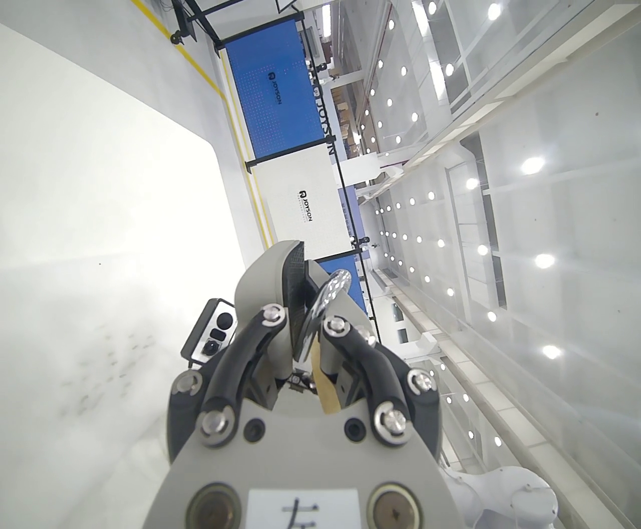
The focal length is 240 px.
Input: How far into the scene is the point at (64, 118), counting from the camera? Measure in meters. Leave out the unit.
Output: 0.23
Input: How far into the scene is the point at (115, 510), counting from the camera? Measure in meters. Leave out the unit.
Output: 0.20
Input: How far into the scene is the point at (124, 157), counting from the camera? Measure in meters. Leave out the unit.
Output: 0.30
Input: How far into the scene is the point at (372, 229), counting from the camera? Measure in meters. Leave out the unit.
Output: 11.04
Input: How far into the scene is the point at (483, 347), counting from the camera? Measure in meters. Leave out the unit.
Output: 8.22
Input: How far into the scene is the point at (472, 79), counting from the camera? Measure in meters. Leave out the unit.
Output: 5.71
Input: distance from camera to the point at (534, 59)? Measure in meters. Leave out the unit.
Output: 3.90
